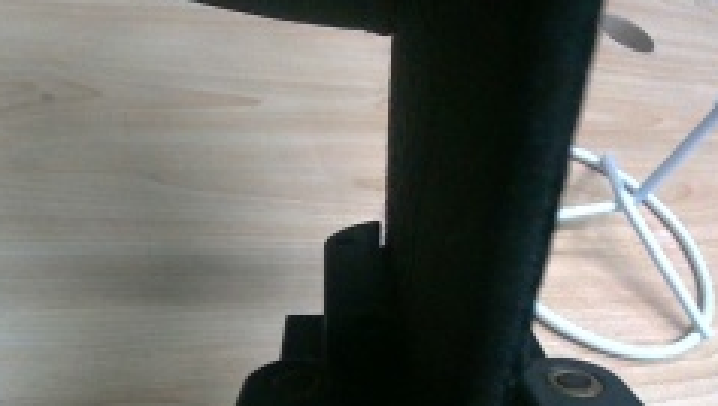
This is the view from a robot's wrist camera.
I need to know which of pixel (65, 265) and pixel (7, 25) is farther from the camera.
pixel (7, 25)
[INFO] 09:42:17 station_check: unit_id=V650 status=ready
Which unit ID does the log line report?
The log line reports unit ID V650.
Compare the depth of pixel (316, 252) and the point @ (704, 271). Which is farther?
the point @ (704, 271)
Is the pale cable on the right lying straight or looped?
It's looped.
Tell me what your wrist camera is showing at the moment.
A dark, mostly black structure fills the middle of the view, in front of a light wood-grain surface. To its right, a whitish cable curls over the surface, with a small dark oval near the top. The left side of the surface is mostly bare apart from a soft shadow.
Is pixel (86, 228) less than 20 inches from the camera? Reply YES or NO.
YES
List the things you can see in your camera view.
Black upright structure, white cable, wood-grain surface, small dark oval mark or object
